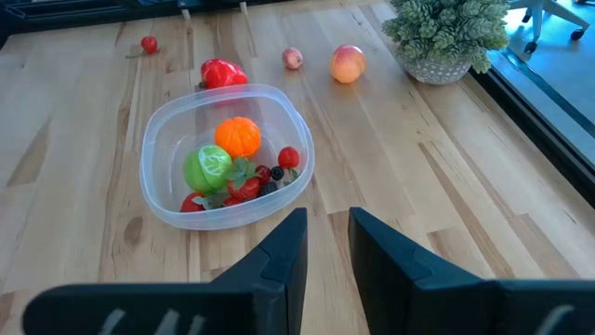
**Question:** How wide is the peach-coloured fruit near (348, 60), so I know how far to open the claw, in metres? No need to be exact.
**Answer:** 0.05 metres

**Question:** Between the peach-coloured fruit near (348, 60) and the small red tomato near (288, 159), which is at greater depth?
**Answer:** The peach-coloured fruit

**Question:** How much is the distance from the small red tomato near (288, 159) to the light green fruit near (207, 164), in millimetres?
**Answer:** 85 millimetres

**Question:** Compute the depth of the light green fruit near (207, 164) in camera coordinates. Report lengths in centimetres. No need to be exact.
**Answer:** 29 centimetres

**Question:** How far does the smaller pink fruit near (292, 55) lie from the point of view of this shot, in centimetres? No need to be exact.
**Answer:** 45 centimetres

